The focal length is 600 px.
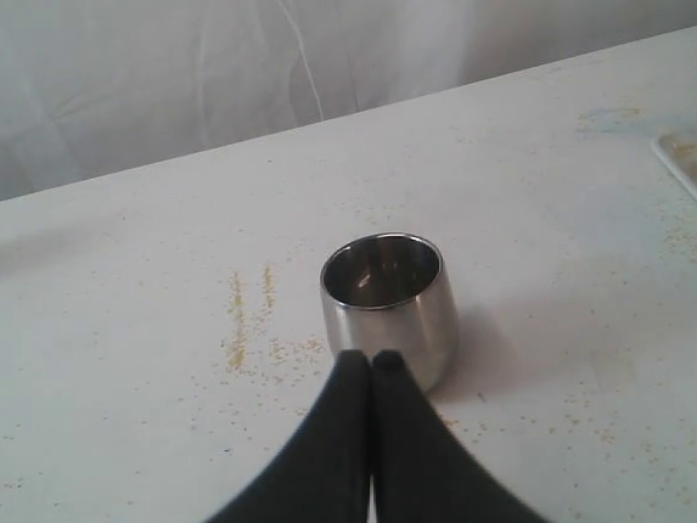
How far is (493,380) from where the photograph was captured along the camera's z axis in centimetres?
33.5

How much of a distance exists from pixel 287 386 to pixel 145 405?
0.090m

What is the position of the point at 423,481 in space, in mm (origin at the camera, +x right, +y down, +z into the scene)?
(9, 27, 74)

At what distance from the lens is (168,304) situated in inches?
18.01

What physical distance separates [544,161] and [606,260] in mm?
158

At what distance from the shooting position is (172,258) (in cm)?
51.5

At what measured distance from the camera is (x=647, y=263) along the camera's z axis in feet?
1.276

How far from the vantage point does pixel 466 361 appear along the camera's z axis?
349mm

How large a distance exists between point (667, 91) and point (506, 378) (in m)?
0.424

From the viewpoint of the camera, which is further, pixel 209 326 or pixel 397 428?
pixel 209 326

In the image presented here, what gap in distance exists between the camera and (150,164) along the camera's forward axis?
712 mm

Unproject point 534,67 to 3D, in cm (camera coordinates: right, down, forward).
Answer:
(23.1, -24.1, 73.1)

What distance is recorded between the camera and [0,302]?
0.511 meters

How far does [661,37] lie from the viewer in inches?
28.74

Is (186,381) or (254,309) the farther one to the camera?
(254,309)

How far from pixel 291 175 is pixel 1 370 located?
0.983ft

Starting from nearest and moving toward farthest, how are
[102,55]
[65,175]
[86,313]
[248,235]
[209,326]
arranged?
[209,326] < [86,313] < [248,235] < [102,55] < [65,175]

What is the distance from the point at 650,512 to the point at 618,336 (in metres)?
0.108

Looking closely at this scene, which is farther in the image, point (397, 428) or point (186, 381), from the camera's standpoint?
point (186, 381)

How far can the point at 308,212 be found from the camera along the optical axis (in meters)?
0.533

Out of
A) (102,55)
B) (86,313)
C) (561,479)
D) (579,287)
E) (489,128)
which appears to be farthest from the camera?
(102,55)

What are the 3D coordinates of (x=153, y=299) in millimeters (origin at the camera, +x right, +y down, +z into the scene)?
(-150, 29, 468)

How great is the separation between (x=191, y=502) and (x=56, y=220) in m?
0.418
